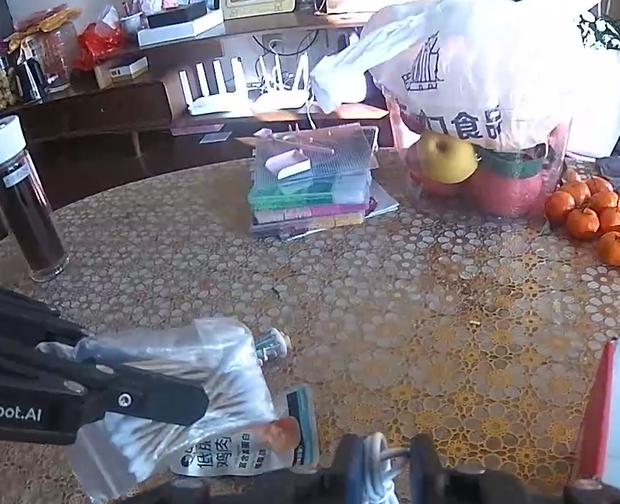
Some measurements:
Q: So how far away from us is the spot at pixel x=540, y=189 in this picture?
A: Around 54.0 centimeters.
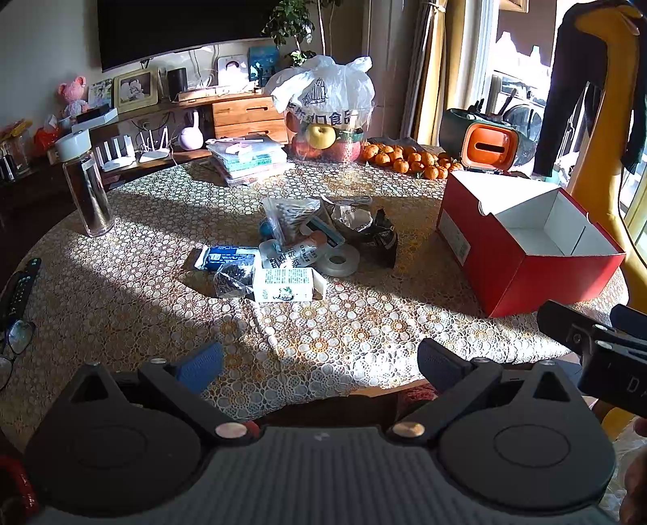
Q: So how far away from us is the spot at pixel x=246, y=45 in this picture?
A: Around 152.1 centimeters.
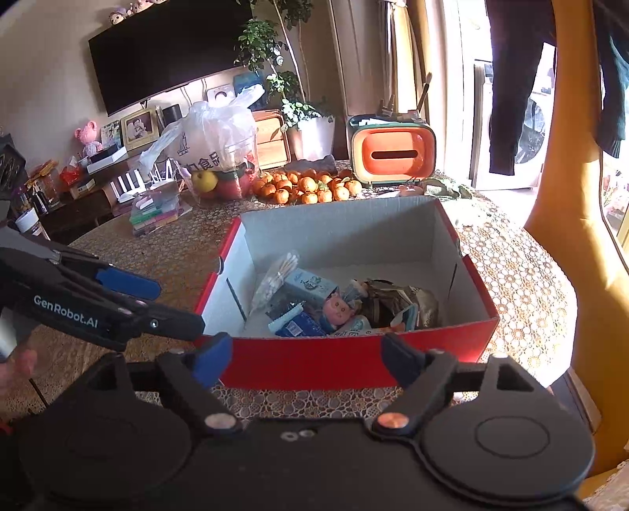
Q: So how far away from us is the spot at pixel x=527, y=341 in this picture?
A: Around 28.7 centimeters.
